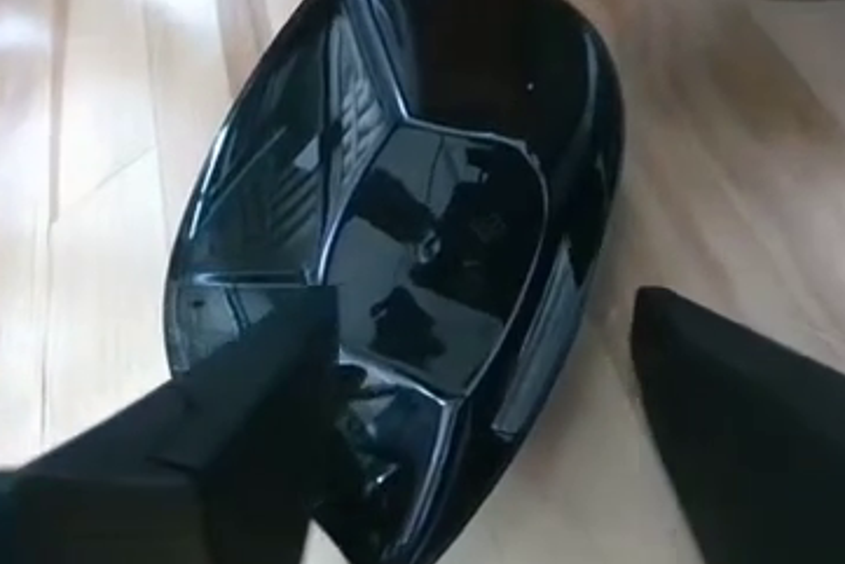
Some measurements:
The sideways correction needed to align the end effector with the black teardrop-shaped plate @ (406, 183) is 11 mm to the left.
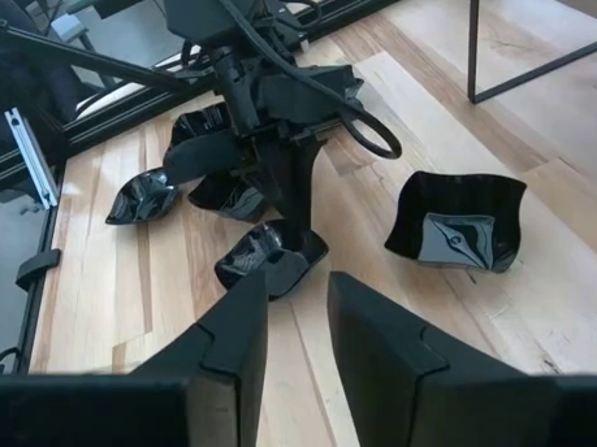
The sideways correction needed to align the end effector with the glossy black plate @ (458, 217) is 158 mm to the right.
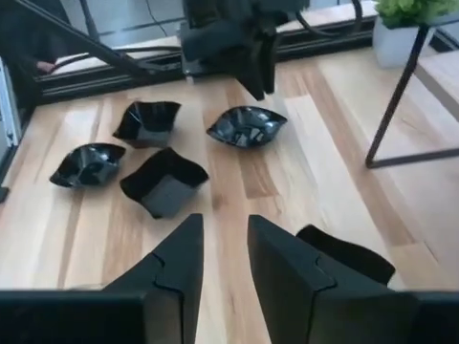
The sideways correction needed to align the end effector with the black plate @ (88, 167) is 163 mm to the left.
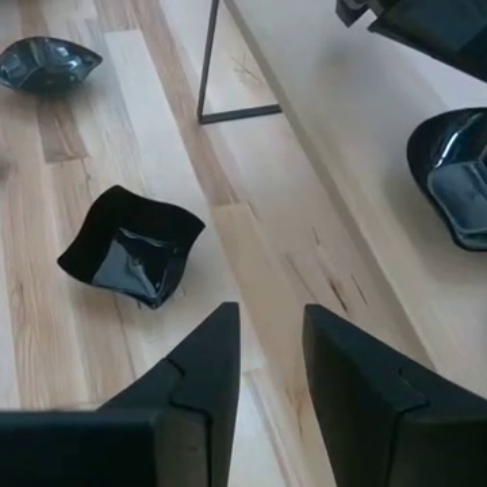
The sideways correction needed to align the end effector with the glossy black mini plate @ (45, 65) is 192 mm to the left.
